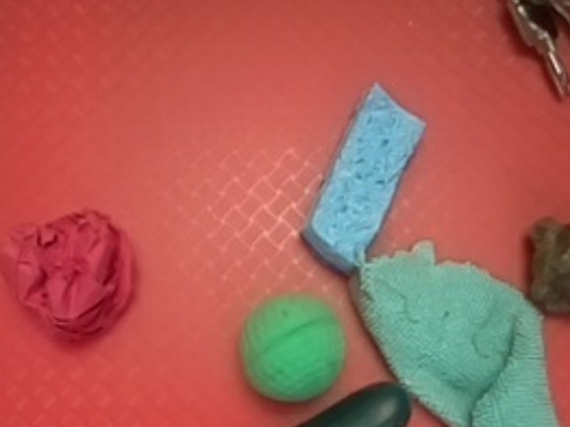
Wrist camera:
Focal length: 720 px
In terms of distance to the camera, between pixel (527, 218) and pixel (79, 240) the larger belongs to pixel (527, 218).
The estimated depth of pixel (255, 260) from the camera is 0.292 m.
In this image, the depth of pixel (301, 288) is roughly 0.289 m.
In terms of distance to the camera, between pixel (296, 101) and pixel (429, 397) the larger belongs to pixel (296, 101).
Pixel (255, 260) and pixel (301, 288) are 0.022 m apart.
